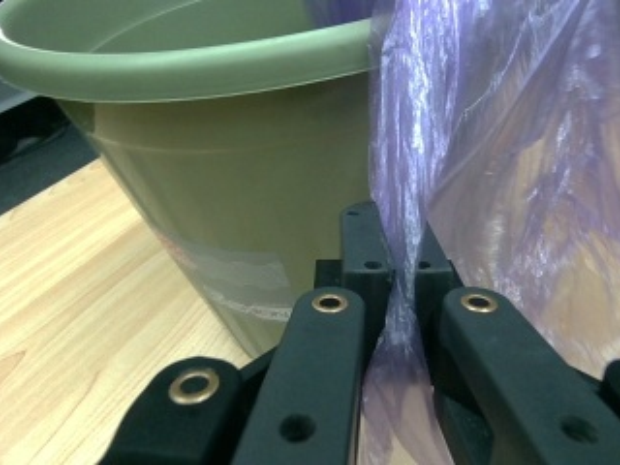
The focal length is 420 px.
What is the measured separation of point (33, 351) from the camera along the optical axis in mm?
301

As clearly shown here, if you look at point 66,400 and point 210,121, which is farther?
point 66,400

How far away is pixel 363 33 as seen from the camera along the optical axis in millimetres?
93

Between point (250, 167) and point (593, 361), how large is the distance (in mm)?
232

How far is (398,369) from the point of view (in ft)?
0.276

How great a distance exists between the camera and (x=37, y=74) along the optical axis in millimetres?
118

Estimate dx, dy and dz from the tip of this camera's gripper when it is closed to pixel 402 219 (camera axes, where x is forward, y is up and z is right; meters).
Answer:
(-0.021, 0.010, 0.001)

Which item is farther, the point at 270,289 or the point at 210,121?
the point at 270,289

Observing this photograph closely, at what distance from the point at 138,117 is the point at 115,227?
0.967 ft

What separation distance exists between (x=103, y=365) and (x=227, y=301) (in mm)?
135

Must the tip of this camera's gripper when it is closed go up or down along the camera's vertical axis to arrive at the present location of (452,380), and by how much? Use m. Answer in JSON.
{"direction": "down", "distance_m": 0.019}

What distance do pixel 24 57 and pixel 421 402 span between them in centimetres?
13.6

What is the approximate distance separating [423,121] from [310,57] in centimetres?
3.0

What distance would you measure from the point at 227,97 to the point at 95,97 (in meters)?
0.033

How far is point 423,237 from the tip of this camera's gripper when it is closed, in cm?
2.5

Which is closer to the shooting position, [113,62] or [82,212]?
[113,62]

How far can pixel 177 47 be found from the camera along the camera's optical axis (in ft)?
0.843

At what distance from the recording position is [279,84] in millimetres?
99

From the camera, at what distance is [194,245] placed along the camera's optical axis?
172 millimetres

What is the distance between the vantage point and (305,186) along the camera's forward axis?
0.135m

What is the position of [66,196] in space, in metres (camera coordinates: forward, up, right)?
(0.440, 0.036, -0.242)

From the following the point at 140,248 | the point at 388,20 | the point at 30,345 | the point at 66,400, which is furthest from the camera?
the point at 140,248

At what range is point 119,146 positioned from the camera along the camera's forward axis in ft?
0.459

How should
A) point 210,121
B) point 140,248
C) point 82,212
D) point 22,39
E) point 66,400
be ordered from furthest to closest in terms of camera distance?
point 82,212 > point 140,248 > point 66,400 > point 22,39 > point 210,121

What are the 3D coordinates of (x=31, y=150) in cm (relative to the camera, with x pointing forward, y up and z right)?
(193.1, 36.0, -120.8)

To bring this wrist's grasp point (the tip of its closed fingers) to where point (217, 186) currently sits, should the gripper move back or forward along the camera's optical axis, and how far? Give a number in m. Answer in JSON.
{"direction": "forward", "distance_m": 0.025}

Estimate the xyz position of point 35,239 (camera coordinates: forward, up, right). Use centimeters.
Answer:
(39.6, -0.6, -24.4)
